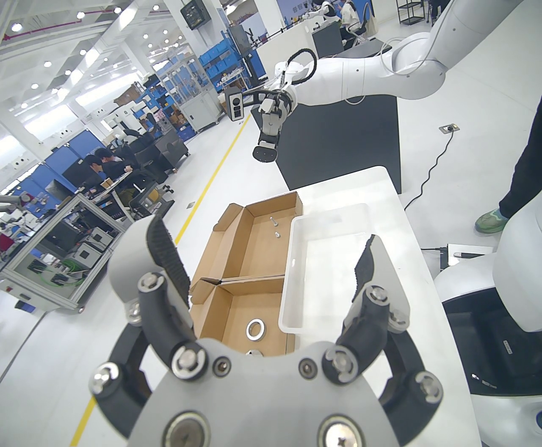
How far from the spot at [122, 46] is the spot at [89, 374]?
A) 71.4 feet
B) 16.6 feet
C) 43.9 feet
D) 27.0 feet
D
What depth would a depth sensor at the camera report for the spot at [122, 46]?
A) 33.2 feet
B) 10.1 feet
C) 60.2 feet
D) 18.3 feet
D
How far does the camera sit from the spot at [67, 266]?
A) 3.8 feet
B) 11.6 feet
C) 8.0 feet
D) 5.5 feet
C
